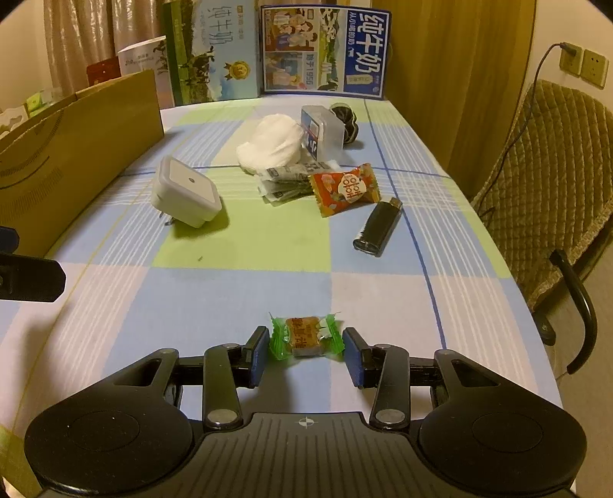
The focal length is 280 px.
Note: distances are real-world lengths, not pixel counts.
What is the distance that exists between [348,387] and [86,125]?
1.256ft

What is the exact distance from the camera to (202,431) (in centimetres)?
5.4

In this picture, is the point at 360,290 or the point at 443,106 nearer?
the point at 360,290

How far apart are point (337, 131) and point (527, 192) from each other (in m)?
0.60

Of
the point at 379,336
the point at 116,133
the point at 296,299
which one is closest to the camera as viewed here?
the point at 379,336

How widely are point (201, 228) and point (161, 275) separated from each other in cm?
6.0

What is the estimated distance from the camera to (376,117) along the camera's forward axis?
468 mm

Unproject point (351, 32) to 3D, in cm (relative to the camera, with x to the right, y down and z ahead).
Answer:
(9.7, -49.3, 45.3)

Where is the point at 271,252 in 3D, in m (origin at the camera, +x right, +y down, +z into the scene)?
(-0.027, -0.011, 0.226)

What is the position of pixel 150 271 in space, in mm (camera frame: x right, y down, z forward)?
(-127, 4, 210)

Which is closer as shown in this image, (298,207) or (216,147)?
(298,207)

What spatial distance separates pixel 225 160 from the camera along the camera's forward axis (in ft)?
1.12

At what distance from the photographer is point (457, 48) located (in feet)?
1.68

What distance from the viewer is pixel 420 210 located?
0.27 m

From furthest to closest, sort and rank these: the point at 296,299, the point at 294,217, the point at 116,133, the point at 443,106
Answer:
the point at 443,106, the point at 116,133, the point at 294,217, the point at 296,299

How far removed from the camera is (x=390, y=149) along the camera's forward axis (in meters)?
0.37

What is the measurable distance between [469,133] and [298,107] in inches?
21.93

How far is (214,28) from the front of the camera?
420 mm

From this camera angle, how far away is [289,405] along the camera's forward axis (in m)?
0.14

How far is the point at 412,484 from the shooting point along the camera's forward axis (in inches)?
1.46

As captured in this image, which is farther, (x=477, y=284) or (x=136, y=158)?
(x=136, y=158)

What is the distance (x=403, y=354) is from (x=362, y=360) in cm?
1.5

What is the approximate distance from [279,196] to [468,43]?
730 mm
